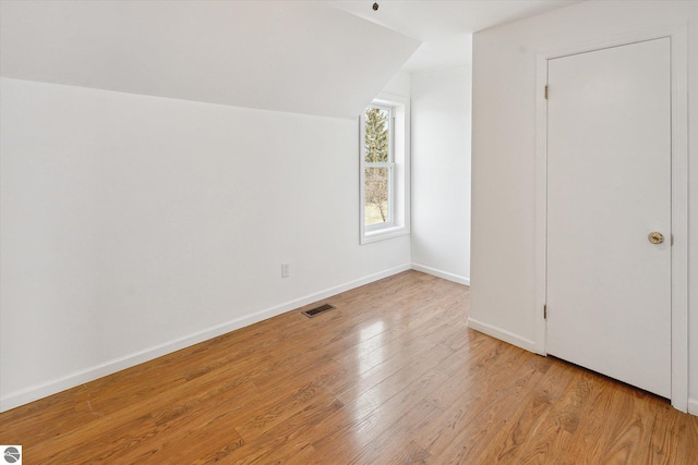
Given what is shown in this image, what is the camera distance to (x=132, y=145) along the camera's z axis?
2.37 meters

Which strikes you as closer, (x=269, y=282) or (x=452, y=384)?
(x=452, y=384)

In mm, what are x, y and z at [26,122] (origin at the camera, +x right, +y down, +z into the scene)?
(-1776, -607, 2002)

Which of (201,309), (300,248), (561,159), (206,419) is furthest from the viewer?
(300,248)

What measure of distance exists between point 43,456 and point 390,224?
3690 millimetres

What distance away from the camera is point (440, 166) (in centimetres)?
419

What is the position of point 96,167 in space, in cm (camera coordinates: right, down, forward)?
(-156, -40, 224)

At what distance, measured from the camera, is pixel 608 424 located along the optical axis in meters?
1.88

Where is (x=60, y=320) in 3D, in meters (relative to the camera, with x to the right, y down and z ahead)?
(-1.73, 0.53, 2.18)

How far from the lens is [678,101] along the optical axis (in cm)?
189

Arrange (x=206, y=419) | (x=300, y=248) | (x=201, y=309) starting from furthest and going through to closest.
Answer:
(x=300, y=248) > (x=201, y=309) > (x=206, y=419)

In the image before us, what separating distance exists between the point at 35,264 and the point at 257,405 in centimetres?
151

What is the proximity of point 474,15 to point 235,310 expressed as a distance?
2838 millimetres

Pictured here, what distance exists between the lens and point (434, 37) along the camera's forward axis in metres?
2.97

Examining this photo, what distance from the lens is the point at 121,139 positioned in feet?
7.63

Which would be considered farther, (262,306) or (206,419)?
(262,306)

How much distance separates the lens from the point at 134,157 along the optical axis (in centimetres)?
238

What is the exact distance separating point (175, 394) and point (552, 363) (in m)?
2.44

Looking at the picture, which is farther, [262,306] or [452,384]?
[262,306]

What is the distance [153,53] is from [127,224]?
1083 millimetres

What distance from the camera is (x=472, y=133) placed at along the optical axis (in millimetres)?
2814

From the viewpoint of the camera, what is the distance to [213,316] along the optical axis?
288cm

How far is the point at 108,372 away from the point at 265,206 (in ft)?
5.28
